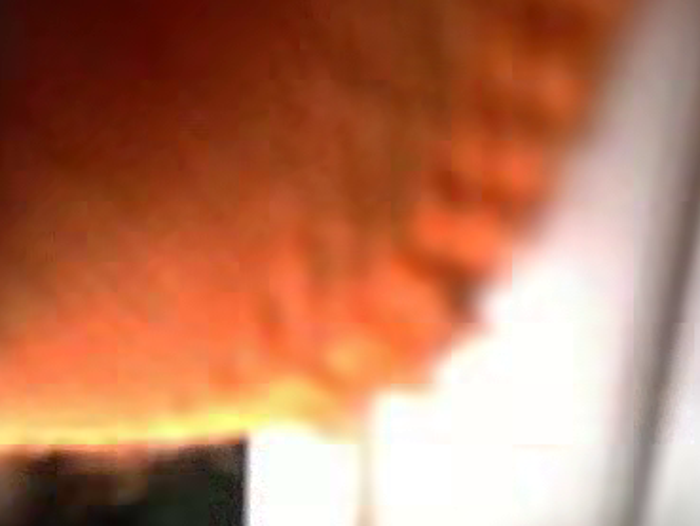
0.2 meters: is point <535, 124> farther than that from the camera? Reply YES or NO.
NO

